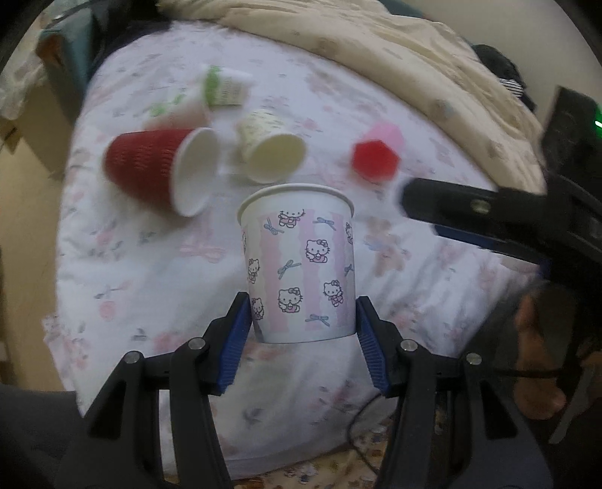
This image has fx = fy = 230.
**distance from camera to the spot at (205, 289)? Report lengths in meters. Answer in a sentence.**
The camera is separated from the spot at (205, 289) by 0.195 metres.

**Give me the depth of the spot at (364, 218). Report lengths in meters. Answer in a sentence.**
In camera coordinates, the spot at (364, 218) has a depth of 0.273 metres.

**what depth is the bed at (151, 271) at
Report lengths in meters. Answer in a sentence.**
The distance from the camera to the bed at (151, 271) is 0.186 metres.

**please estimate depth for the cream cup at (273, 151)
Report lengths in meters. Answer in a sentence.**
Looking through the camera, the cream cup at (273, 151) is about 0.223 metres away.

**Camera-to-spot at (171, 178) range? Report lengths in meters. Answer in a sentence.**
From the viewpoint of this photo, the spot at (171, 178) is 0.159 metres away.

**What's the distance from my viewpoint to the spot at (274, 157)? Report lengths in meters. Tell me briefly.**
The depth at the spot at (274, 157) is 0.233 metres.

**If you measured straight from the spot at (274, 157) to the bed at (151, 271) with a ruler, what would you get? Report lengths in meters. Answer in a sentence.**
Measured point to point, the spot at (274, 157) and the bed at (151, 271) are 0.171 metres apart.

